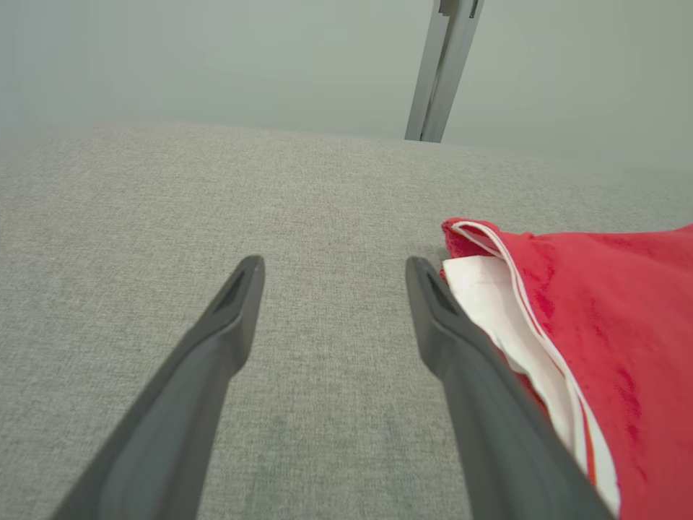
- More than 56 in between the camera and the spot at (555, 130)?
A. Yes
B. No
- B
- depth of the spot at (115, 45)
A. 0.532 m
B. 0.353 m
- A
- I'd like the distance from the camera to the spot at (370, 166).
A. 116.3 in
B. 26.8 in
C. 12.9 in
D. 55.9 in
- C
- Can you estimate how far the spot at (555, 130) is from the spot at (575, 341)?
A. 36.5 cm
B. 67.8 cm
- B
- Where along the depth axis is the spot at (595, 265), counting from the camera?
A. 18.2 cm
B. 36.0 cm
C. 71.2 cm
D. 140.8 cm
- A
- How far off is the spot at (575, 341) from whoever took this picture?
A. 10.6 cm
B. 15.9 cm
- B
